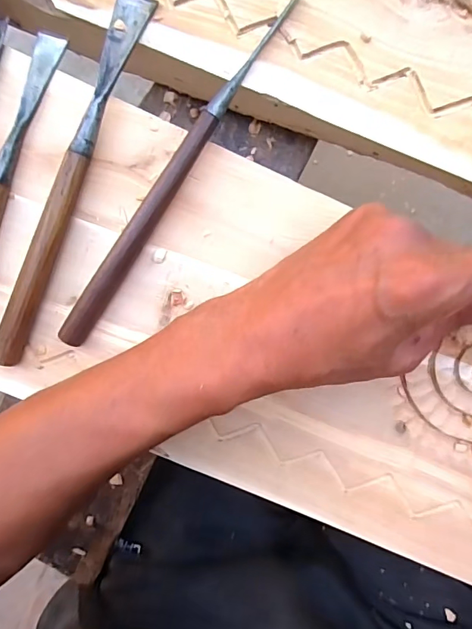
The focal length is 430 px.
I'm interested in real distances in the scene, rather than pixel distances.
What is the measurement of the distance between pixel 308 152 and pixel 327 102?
0.071m

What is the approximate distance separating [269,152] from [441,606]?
373mm

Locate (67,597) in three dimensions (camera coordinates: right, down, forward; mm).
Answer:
(-156, 262, 403)

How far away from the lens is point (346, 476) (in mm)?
281

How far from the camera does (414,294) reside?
17.2 centimetres

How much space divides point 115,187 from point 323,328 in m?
0.178

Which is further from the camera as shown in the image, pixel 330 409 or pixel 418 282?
pixel 330 409

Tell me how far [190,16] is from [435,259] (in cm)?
22.1

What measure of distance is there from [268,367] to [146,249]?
0.129 metres

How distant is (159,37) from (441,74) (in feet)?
0.577

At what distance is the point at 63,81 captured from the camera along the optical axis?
0.969 feet

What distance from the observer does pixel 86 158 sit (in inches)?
10.95

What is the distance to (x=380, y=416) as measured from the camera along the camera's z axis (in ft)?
0.910

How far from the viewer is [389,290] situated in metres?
0.176

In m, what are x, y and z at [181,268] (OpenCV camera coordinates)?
(-0.037, -0.031, 0.288)

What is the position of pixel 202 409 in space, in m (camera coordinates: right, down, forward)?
(-0.017, 0.046, 0.212)

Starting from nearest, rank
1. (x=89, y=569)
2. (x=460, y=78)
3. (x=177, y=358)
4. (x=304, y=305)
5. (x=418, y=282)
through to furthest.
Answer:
(x=418, y=282), (x=304, y=305), (x=177, y=358), (x=460, y=78), (x=89, y=569)

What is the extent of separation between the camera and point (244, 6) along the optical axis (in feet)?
0.869

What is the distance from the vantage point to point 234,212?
282mm

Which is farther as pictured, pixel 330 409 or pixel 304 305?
pixel 330 409

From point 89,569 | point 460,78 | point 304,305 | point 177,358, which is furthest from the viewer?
point 89,569

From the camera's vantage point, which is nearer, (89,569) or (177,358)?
(177,358)

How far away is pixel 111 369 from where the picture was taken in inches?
9.36
